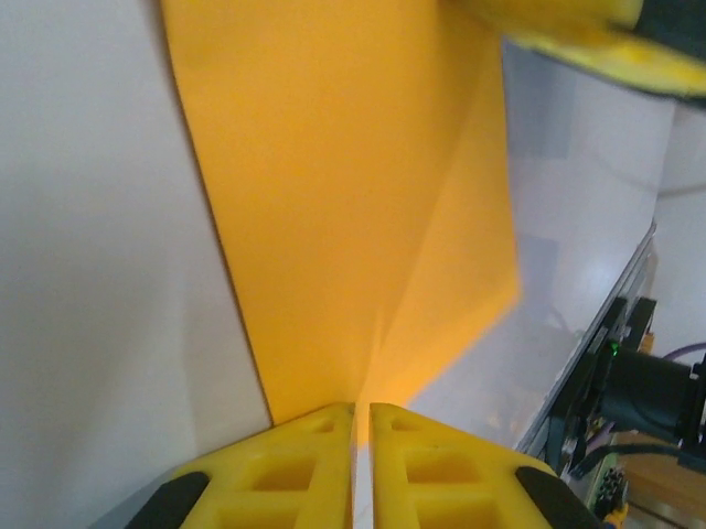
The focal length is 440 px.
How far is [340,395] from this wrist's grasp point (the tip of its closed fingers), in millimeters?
8

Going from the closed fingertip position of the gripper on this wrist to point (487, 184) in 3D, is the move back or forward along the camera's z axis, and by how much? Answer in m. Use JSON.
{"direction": "forward", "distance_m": 0.038}

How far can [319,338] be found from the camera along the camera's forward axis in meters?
0.087

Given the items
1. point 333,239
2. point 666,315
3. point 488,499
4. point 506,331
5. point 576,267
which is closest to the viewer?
point 488,499

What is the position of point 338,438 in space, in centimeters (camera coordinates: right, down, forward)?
(-0.3, 3.0, 7.4)

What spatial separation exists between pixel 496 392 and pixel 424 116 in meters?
0.131

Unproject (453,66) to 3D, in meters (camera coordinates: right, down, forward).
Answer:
(0.024, -0.047, 0.103)

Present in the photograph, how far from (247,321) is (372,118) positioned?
0.148ft

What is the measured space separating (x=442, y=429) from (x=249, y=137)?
0.192 ft

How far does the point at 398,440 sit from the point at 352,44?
69 millimetres

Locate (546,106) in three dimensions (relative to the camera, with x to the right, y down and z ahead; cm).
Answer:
(7.0, -5.7, 15.7)

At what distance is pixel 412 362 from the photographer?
11.9 centimetres

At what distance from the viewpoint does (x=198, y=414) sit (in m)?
0.068

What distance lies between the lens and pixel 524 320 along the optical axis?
0.632 ft

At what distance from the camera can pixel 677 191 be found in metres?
0.543

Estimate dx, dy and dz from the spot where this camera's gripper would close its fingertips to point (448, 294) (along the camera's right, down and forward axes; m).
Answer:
(0.026, -0.026, 0.034)

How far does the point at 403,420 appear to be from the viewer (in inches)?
3.21

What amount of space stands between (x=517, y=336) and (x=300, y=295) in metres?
0.140

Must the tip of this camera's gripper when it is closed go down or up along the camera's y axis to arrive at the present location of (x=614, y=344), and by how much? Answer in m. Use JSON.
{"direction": "down", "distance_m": 0.032}

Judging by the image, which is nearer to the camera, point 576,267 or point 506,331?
point 506,331

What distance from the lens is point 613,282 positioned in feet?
1.239

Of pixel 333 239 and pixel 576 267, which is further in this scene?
pixel 576 267

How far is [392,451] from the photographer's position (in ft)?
0.227

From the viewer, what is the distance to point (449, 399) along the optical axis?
14.5 cm

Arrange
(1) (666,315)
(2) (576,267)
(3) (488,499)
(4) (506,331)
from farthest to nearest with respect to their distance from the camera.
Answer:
1. (1) (666,315)
2. (2) (576,267)
3. (4) (506,331)
4. (3) (488,499)

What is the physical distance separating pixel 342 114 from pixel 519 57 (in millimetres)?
81

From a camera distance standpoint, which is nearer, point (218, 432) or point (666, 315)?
point (218, 432)
